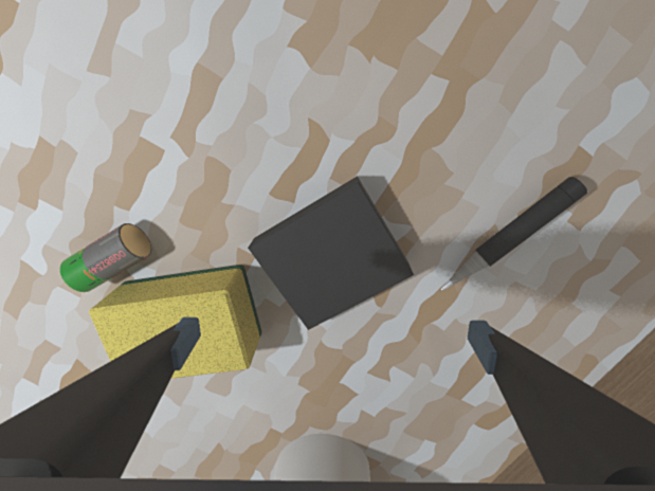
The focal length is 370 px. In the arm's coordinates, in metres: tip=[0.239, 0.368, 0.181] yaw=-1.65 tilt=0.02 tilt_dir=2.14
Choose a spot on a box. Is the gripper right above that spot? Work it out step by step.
Box: at (331, 254)
Spot straight below the gripper: (336, 245)
Offset right in the image ≈ -0.003 m
Offset up in the image ≈ -0.006 m
Image right, in the arm's axes = (cos(yaw), sin(yaw)) = (cos(-1.65), sin(-1.65)) = (-0.079, -0.997)
Image up, in the arm's axes = (-sin(yaw), cos(yaw)) = (0.997, -0.079)
Move = offset right × image right + offset up × image up = -0.003 × (-0.079, -0.997) + (-0.006) × (0.997, -0.079) = (-0.006, 0.003) m
Goal = tip + move = (0.239, 0.368) + (-0.006, 0.003) = (0.233, 0.371) m
Distance to move = √((-0.006)² + 0.003²) = 0.007 m
Lined up (within 0.02 m)? 0.007 < 0.02, so yes
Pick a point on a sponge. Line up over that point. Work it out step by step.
Sponge: at (177, 299)
Spot straight below the gripper: (336, 245)
Offset right in the image ≈ -0.094 m
Offset up in the image ≈ -0.029 m
Image right, in the arm's axes = (cos(yaw), sin(yaw)) = (cos(-1.65), sin(-1.65)) = (-0.079, -0.997)
Image up, in the arm's axes = (-sin(yaw), cos(yaw)) = (0.997, -0.079)
Move = offset right × image right + offset up × image up = -0.094 × (-0.079, -0.997) + (-0.029) × (0.997, -0.079) = (-0.021, 0.096) m
Goal = tip + move = (0.239, 0.368) + (-0.021, 0.096) = (0.218, 0.464) m
Distance to move = √((-0.021)² + 0.096²) = 0.098 m
Lined up before the move (within 0.02 m)? 0.098 ≥ 0.02, so no
